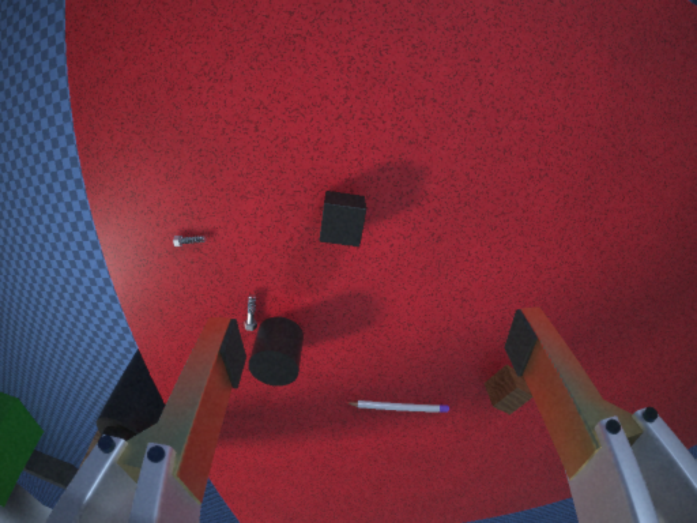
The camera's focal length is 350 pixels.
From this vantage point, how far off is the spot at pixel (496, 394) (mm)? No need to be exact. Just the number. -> 309
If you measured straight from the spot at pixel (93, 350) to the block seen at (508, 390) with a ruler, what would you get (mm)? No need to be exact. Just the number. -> 1537
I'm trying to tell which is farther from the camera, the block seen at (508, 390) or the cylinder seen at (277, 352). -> block
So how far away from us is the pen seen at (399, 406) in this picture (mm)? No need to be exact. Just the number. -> 335
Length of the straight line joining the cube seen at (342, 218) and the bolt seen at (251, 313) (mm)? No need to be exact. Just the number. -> 116
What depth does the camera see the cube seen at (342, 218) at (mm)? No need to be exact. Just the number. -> 216
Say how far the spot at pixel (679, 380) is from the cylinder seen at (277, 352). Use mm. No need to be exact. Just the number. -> 617
